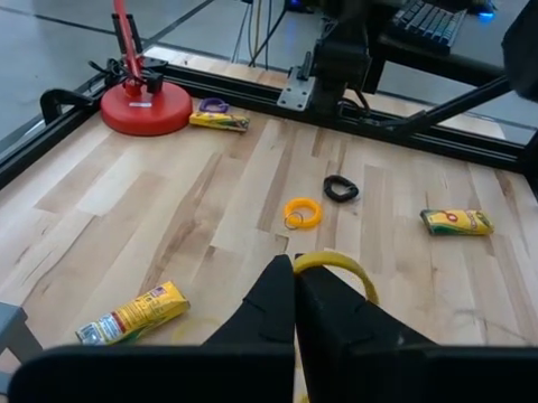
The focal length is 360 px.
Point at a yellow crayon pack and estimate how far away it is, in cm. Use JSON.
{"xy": [161, 303], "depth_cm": 33.8}
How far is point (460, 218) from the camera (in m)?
0.483
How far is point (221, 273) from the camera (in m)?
0.397
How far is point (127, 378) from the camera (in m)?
0.035
